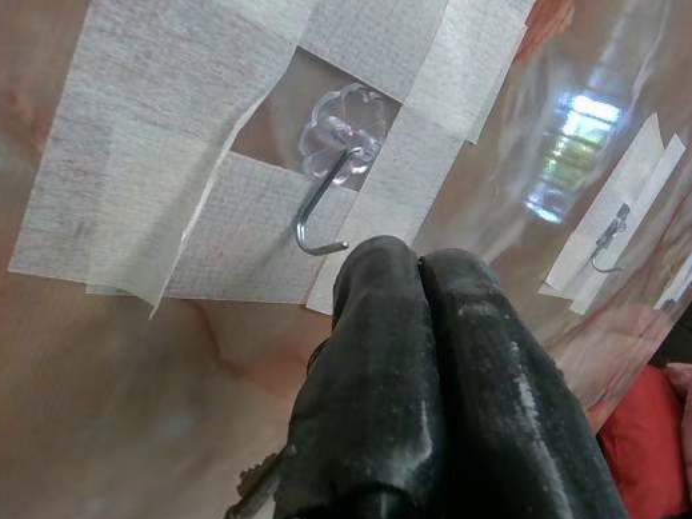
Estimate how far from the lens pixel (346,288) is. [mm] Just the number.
99
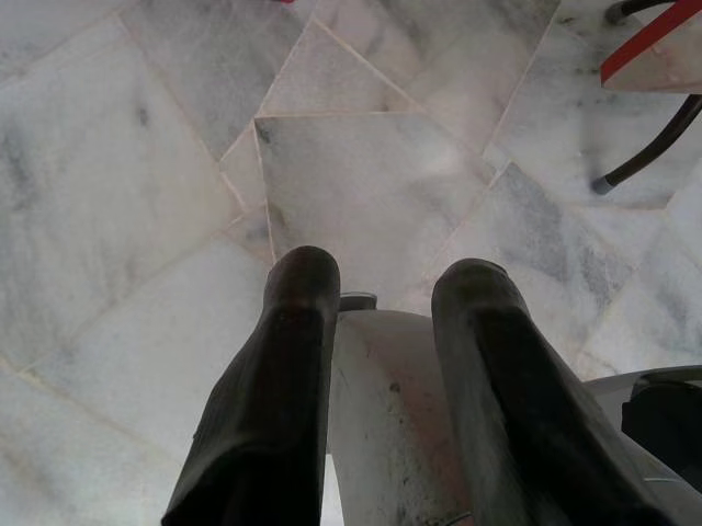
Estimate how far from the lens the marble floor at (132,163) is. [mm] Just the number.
608
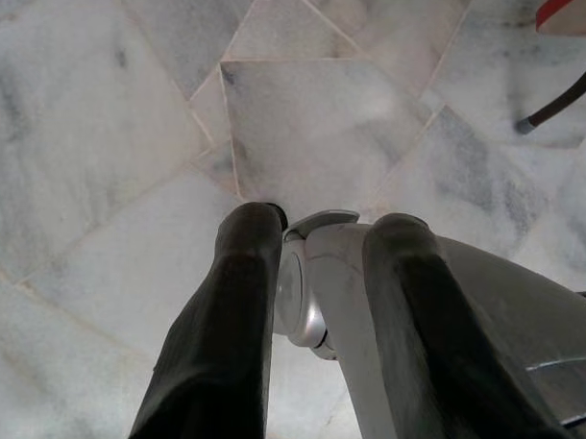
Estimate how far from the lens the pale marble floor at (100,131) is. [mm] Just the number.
598
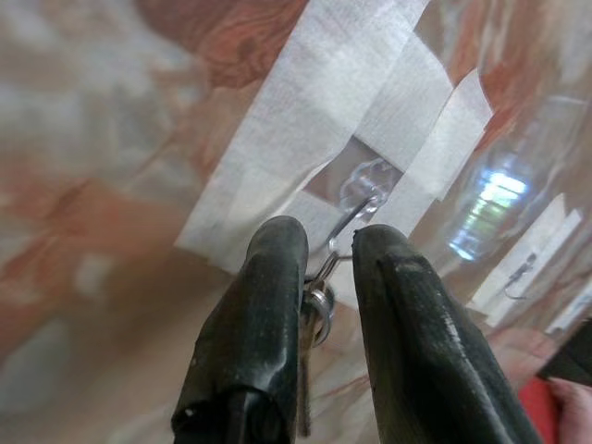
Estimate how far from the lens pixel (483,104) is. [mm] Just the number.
146
